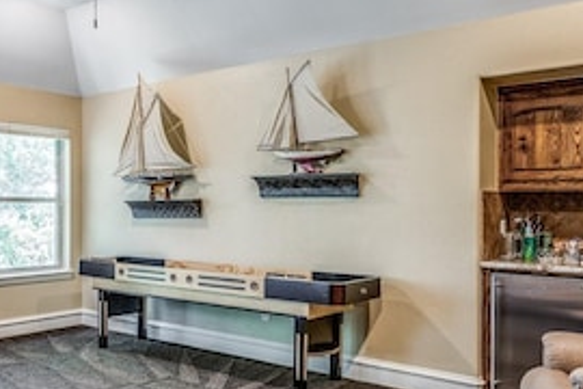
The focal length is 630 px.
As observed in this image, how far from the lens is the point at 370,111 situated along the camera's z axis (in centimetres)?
476

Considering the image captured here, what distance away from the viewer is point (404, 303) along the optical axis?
4.60m

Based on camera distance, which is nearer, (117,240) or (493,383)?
(493,383)

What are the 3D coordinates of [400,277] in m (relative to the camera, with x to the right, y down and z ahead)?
(0.76, 0.60, 4.63)

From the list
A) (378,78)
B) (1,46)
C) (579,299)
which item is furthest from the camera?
(1,46)

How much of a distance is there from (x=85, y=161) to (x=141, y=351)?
7.42ft

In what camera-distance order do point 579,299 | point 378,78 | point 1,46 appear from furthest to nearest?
point 1,46 > point 378,78 > point 579,299

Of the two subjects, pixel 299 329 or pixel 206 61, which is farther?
pixel 206 61

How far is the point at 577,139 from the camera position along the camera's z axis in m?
4.37

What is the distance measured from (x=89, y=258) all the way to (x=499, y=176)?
386 cm

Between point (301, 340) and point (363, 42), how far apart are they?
2.20m

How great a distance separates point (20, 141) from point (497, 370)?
4784mm

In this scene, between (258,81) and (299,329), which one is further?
(258,81)

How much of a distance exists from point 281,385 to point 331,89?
88.4 inches

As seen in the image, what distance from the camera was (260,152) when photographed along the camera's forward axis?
529 centimetres

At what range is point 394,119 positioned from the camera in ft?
15.3

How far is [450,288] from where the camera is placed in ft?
14.4

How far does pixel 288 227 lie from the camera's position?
5.20 m

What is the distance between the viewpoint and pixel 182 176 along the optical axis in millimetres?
5787

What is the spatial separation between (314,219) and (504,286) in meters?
1.50

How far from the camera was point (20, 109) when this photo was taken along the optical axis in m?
6.00

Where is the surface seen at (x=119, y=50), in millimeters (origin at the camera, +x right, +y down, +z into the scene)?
(-1642, -1350, 5858)

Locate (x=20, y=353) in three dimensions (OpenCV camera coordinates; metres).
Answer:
(-2.37, 1.39, 5.22)
